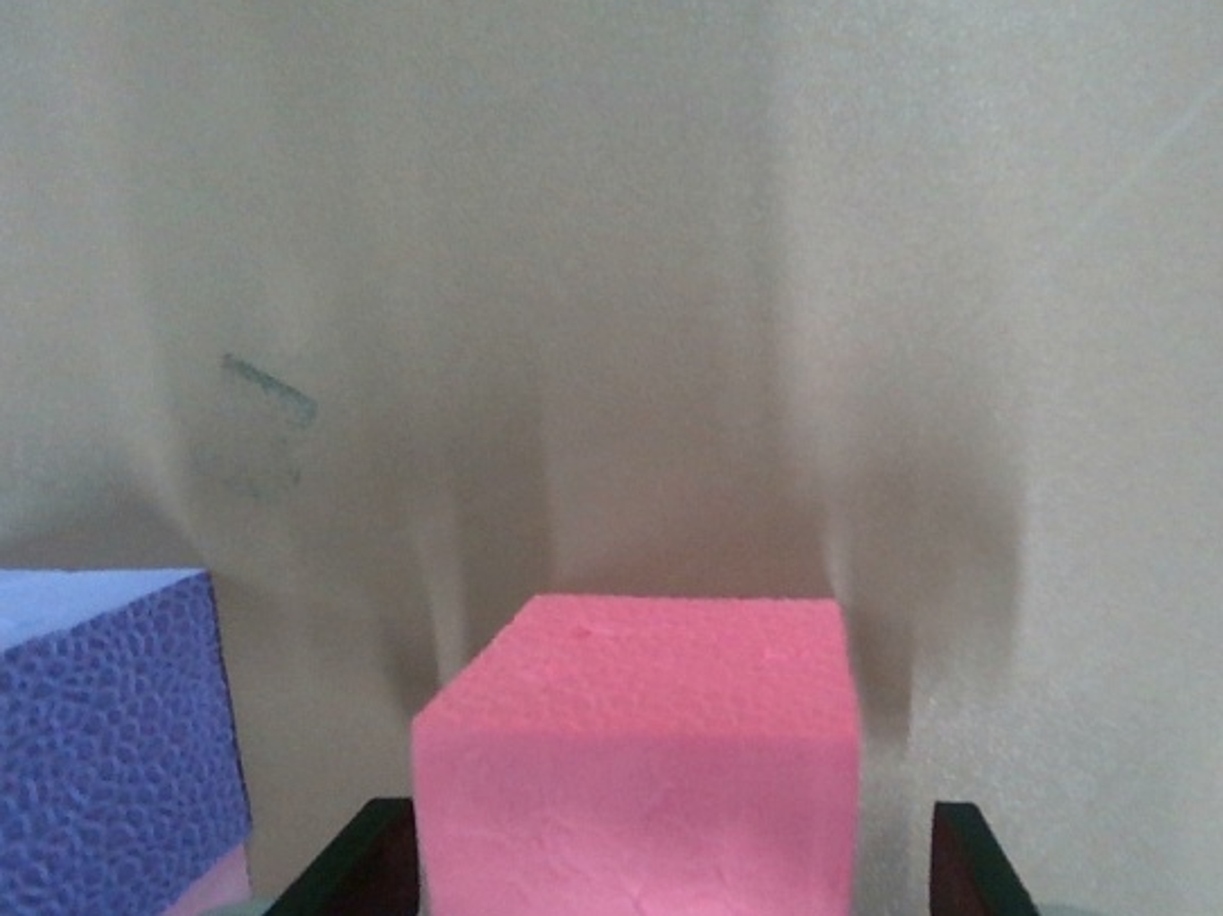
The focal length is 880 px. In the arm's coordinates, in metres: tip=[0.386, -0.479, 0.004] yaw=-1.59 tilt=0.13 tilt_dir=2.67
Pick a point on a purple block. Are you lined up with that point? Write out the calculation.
Purple block: at (122, 793)
Going straight down, the gripper lands at: (674, 852)
Error right in the picture: about -0.094 m
Error up in the picture: about 0.018 m
Picture right, in the arm's axes = (cos(yaw), sin(yaw)) = (cos(-1.59), sin(-1.59)) = (-0.019, -1.000)
Picture up, in the arm's axes = (-sin(yaw), cos(yaw)) = (1.000, -0.019)
Move = error right * picture right + error up * picture up = -0.094 * (-0.019, -1.000) + 0.018 * (1.000, -0.019) = (0.020, 0.094) m
Target = tip + move = (0.386, -0.479) + (0.020, 0.094) = (0.406, -0.385) m
Length of the move = sqrt(0.020^2 + 0.094^2) = 0.096 m
Lined up (within 0.02 m)? 0.096 >= 0.02, so no
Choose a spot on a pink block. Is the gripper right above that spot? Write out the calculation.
Pink block: at (639, 761)
Going straight down, the gripper lands at: (674, 852)
Error right in the picture: about 0.002 m
Error up in the picture: about 0.041 m
Picture right, in the arm's axes = (cos(yaw), sin(yaw)) = (cos(-1.59), sin(-1.59)) = (-0.019, -1.000)
Picture up, in the arm's axes = (-sin(yaw), cos(yaw)) = (1.000, -0.019)
Move = error right * picture right + error up * picture up = 0.002 * (-0.019, -1.000) + 0.041 * (1.000, -0.019) = (0.041, -0.003) m
Target = tip + move = (0.386, -0.479) + (0.041, -0.003) = (0.427, -0.482) m
Length of the move = sqrt(0.041^2 + (-0.003)^2) = 0.041 m
Lined up (within 0.02 m)? 0.041 >= 0.02, so no
